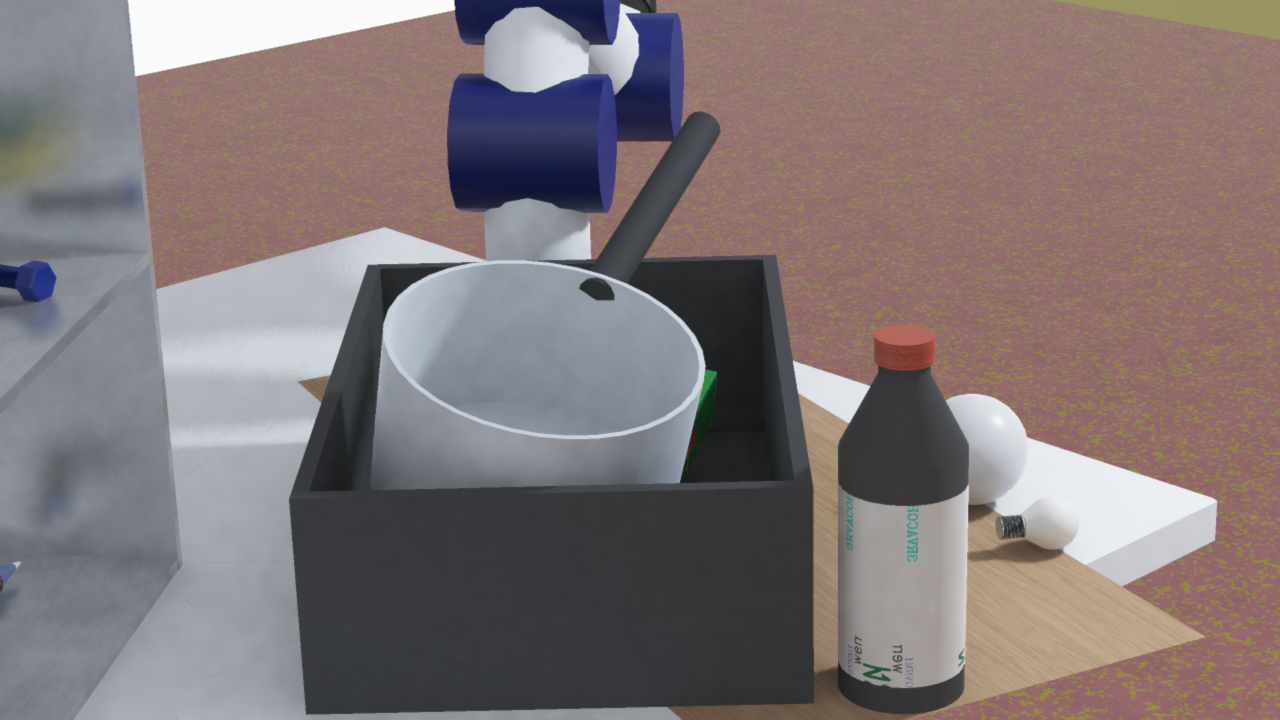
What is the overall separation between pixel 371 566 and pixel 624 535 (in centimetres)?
12.8

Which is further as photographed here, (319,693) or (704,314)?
(704,314)

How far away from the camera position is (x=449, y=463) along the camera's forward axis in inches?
50.32

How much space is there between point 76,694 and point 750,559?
0.36 metres

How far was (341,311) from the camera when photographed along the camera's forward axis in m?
1.90

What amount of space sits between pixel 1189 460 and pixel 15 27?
2.78 meters

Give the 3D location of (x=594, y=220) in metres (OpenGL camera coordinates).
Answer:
(-0.092, 0.283, -5.140)

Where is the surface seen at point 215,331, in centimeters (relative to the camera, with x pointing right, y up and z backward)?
(-31.3, 2.1, -186.6)

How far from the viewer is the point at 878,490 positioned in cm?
124.3

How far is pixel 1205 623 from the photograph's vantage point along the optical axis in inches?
131.54

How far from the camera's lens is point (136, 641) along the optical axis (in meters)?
1.38

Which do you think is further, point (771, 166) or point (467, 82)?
point (771, 166)

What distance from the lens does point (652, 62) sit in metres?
1.75

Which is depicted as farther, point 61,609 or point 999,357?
point 999,357

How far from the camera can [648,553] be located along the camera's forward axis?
1.27 meters

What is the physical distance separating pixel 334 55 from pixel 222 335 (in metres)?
4.83

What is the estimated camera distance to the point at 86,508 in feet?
4.80
